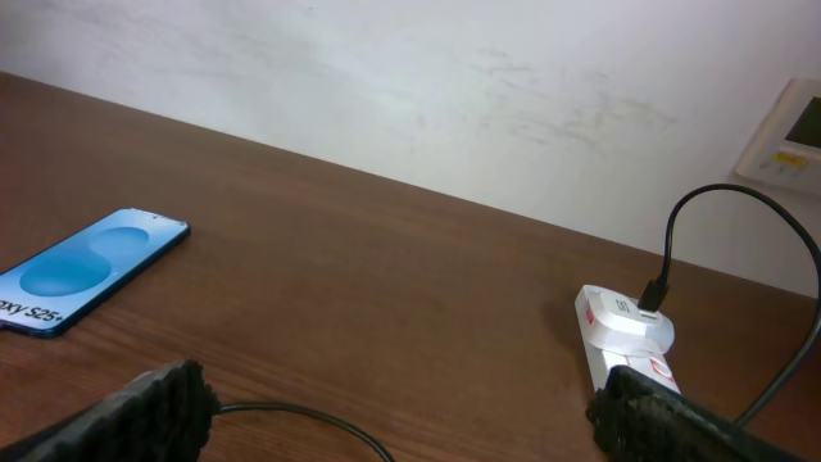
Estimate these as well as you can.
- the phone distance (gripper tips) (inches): 13.1
